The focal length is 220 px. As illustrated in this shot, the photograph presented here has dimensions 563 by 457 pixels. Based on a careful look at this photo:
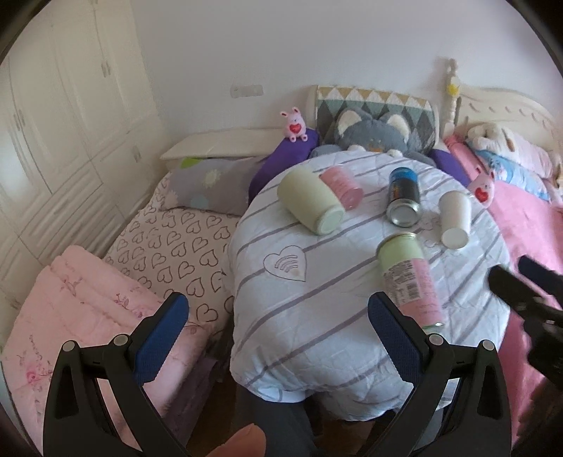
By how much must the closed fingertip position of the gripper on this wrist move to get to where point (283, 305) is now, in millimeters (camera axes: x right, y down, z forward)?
(9, 61, 140)

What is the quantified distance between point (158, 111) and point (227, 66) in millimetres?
863

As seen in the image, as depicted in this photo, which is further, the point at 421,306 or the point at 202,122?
the point at 202,122

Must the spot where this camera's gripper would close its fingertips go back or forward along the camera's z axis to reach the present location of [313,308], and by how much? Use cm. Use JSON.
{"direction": "forward", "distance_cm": 13.1}

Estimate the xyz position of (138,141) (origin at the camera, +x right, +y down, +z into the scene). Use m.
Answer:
(-1.191, -0.778, 1.472)

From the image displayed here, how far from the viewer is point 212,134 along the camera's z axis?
154.0cm

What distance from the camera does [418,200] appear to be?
1.000ft

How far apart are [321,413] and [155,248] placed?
1.02m

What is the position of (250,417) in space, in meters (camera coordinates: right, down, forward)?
(-0.051, 0.357, 0.300)

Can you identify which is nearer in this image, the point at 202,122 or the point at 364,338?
the point at 364,338

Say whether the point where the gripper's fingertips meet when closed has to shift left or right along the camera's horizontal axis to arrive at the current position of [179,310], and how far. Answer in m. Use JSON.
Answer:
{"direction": "left", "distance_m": 0.049}

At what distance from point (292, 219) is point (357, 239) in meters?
0.12

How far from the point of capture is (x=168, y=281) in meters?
0.84

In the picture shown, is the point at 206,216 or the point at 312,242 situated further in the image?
the point at 206,216

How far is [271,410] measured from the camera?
0.30m

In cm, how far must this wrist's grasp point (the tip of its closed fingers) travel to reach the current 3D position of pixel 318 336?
14.7

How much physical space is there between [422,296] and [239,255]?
275 mm

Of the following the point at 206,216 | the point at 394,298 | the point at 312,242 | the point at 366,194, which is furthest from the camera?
the point at 206,216

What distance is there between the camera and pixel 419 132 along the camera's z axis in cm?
85.5

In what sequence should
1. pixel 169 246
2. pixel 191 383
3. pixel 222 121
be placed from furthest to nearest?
pixel 222 121 > pixel 169 246 > pixel 191 383

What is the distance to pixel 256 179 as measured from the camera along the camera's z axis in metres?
0.77

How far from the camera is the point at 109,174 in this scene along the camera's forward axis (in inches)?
50.70

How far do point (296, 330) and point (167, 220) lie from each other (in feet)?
3.65

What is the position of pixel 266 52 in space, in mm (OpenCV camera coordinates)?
(-66, -1108, 1004)

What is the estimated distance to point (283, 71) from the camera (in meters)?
1.08

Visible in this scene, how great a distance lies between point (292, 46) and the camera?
0.93 meters

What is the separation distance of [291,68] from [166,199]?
43.95 inches
